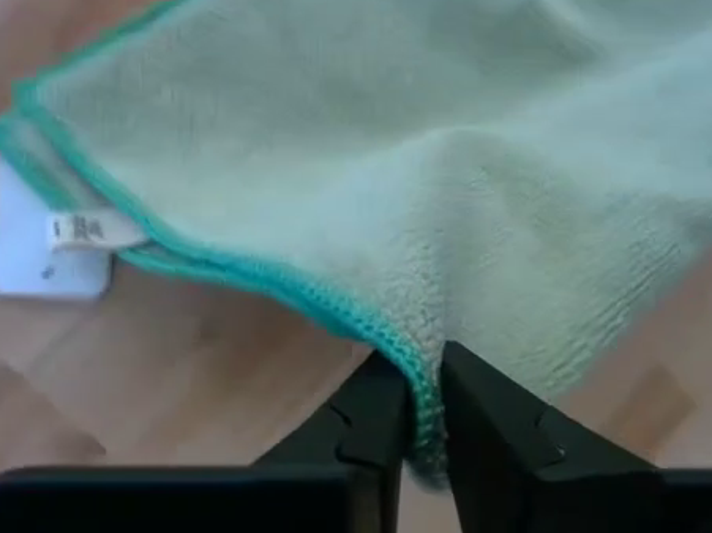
| point (357, 412) range from camera | 7.1 centimeters. |
| viewer distance to point (493, 440) | 6.8 centimeters. |
| Euclidean distance point (493, 440) to point (324, 73) | 15.0 centimeters. |
| nearer item, point (608, 43) vs point (547, 492) | Point (547, 492). |
| distance from camera to point (324, 73) | 18.3 centimeters. |
